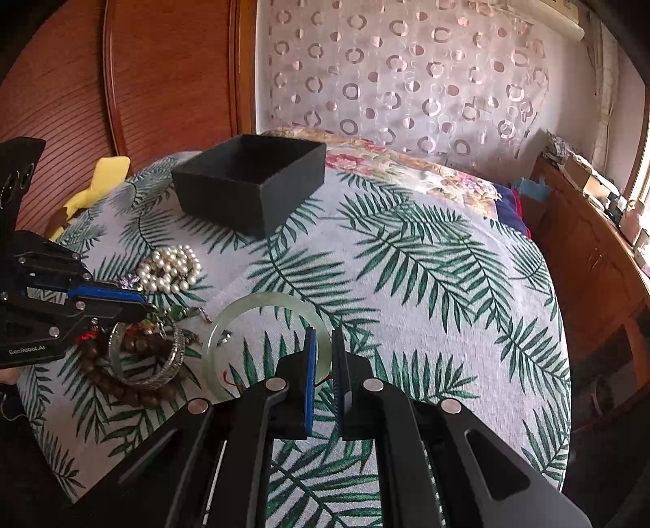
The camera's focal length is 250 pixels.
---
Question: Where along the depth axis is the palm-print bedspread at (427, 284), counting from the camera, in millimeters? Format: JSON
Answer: {"result_mm": 195}

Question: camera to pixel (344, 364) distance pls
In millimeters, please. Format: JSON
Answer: {"result_mm": 92}

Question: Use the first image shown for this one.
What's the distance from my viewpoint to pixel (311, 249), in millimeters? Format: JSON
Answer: {"result_mm": 218}

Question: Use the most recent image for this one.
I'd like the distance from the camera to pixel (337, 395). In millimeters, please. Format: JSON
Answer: {"result_mm": 78}

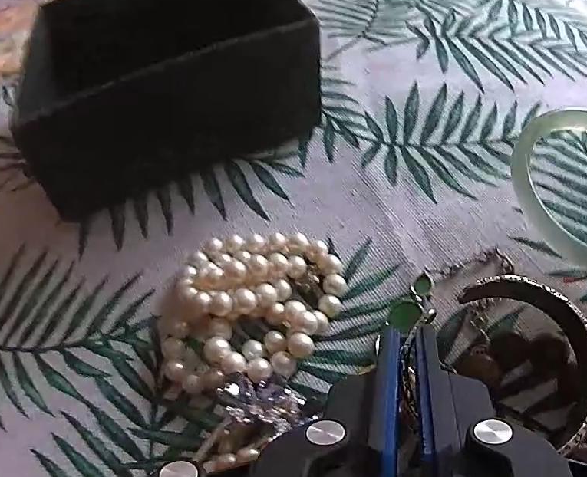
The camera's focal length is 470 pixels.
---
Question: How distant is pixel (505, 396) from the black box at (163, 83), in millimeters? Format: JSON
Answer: {"result_mm": 160}

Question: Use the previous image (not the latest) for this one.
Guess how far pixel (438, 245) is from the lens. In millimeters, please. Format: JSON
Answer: {"result_mm": 230}

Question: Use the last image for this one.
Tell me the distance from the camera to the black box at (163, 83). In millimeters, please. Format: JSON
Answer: {"result_mm": 163}

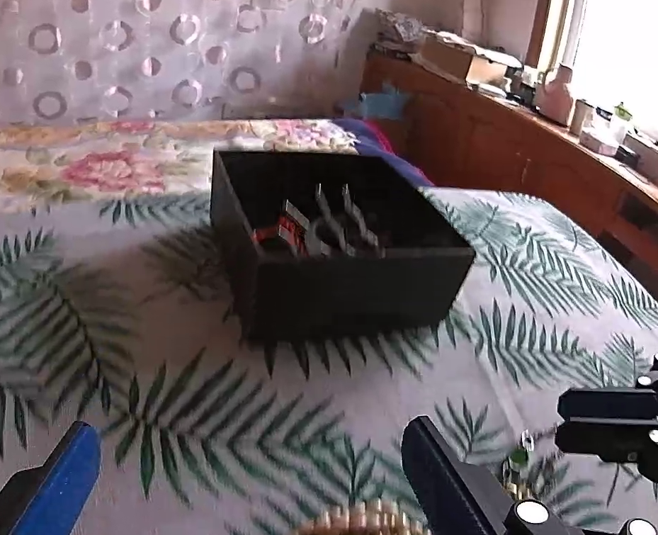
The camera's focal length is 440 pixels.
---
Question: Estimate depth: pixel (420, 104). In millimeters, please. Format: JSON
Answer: {"result_mm": 1883}

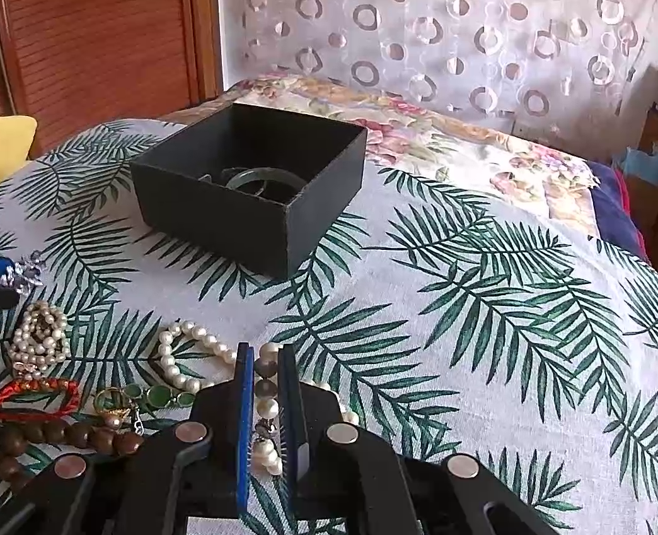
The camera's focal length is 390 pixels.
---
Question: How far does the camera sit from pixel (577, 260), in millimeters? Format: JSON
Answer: {"result_mm": 274}

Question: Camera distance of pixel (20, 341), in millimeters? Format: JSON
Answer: {"result_mm": 173}

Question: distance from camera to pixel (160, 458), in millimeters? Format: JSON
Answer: {"result_mm": 65}

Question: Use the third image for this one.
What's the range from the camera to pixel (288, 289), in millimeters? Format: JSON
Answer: {"result_mm": 201}

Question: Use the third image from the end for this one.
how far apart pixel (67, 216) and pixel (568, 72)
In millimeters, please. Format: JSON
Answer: {"result_mm": 278}

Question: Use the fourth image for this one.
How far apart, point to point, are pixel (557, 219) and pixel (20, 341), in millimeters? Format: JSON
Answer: {"result_mm": 1040}

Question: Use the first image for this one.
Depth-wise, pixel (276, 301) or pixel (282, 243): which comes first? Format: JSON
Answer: {"result": "pixel (276, 301)"}

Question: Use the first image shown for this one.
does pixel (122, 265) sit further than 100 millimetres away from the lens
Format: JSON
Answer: {"result": true}

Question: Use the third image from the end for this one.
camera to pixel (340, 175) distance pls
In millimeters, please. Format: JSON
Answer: {"result_mm": 196}

